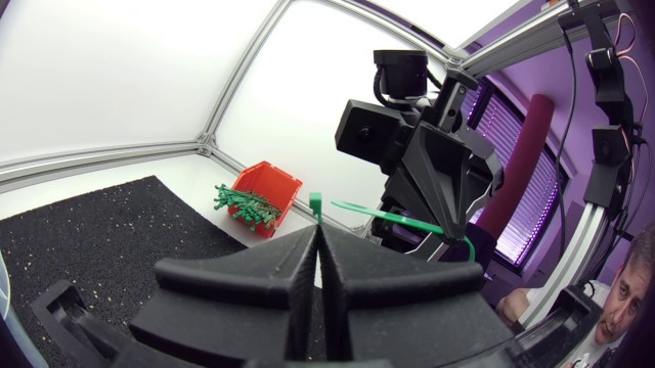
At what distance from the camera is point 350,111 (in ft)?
0.606

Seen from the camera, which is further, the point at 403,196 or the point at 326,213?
the point at 326,213

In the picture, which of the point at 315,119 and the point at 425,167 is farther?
the point at 315,119

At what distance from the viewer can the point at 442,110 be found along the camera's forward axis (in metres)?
0.156

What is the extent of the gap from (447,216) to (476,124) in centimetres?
282.9

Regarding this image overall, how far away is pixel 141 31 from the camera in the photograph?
32.5cm

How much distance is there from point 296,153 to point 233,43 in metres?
0.459

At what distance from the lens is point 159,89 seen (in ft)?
1.606

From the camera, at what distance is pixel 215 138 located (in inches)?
33.19

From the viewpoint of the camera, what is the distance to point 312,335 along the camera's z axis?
0.316 metres

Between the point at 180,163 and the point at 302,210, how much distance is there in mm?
450

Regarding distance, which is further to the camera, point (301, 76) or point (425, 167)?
point (301, 76)

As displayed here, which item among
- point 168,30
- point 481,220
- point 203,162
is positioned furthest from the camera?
point 481,220

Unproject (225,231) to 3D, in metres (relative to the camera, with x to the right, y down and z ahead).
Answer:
(-0.209, 0.147, 0.483)

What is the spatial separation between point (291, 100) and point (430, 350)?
32.78 inches

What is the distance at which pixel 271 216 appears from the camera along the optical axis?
21.00 inches

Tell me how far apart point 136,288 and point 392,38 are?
0.981m

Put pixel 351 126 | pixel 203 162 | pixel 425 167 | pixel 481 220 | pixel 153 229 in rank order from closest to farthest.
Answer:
pixel 425 167, pixel 351 126, pixel 153 229, pixel 203 162, pixel 481 220

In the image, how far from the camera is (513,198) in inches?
69.03

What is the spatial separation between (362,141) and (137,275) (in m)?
0.346

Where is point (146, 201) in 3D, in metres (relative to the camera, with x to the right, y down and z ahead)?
(-0.352, 0.072, 0.380)

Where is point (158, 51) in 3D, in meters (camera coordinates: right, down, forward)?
(-0.386, -0.279, 0.411)

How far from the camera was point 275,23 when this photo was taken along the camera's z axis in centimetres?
75.7
